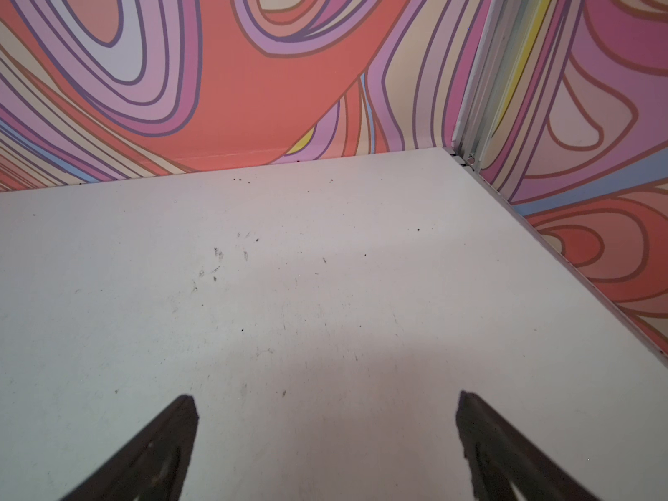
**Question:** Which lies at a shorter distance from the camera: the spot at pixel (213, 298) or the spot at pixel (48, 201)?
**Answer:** The spot at pixel (213, 298)

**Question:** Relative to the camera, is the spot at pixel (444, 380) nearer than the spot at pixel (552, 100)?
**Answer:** Yep

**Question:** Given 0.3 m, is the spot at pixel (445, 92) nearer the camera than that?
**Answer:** Nope

